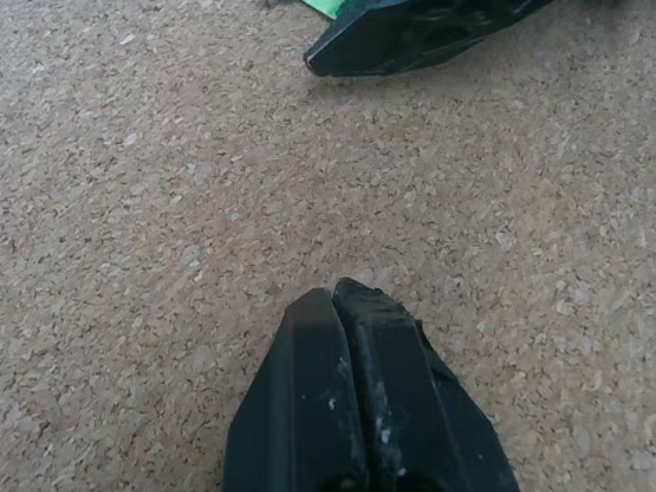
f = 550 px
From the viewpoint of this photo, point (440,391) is 7.0cm away.
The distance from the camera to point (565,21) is 15.1cm.
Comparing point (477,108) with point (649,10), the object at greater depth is point (649,10).
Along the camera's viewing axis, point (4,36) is 14.2cm out.
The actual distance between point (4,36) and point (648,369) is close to 17.1cm.
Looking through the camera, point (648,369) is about 10.2cm away.
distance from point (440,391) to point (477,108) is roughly 8.4cm
